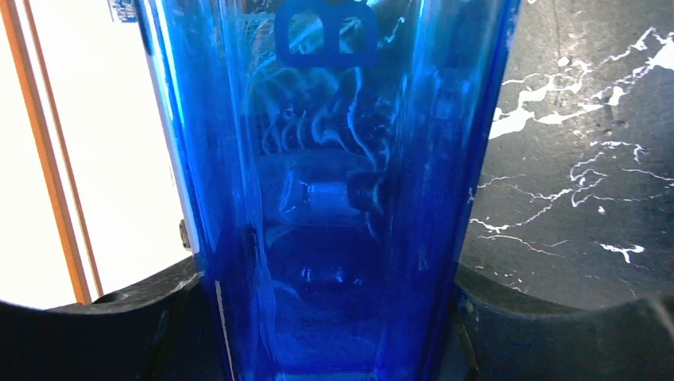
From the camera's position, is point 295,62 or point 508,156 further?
point 508,156

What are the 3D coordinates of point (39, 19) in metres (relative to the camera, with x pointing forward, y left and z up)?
(0.436, 0.374, 0.224)

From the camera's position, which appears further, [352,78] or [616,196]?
[616,196]

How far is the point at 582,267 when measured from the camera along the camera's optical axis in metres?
0.172

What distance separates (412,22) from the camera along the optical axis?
2.33 inches

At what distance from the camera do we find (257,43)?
60mm

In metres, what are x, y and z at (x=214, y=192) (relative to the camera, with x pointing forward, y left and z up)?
(0.069, 0.023, 0.000)

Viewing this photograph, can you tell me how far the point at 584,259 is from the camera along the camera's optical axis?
170 millimetres

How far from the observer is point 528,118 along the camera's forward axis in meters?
0.181

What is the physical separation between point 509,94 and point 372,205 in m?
0.158

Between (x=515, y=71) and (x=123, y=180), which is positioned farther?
(x=123, y=180)

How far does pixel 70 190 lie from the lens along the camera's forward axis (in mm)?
429

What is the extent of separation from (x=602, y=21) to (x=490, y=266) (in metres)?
0.146

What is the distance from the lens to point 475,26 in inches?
2.34

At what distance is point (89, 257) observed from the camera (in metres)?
0.448

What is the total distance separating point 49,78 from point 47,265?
0.240 metres

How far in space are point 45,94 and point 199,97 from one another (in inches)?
19.64

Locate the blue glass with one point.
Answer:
[334,199]
